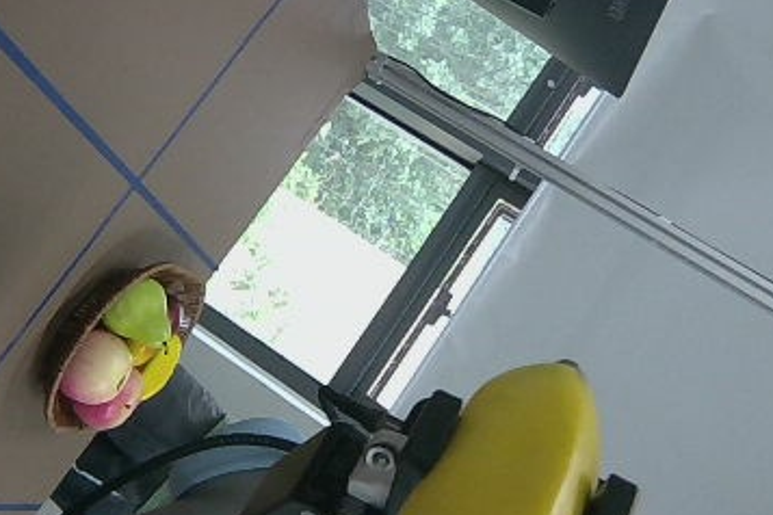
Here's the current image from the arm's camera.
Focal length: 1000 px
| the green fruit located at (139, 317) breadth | 7 cm |
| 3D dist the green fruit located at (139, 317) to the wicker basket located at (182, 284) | 17 cm |
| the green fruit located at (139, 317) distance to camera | 110 cm |
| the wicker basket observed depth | 127 cm |
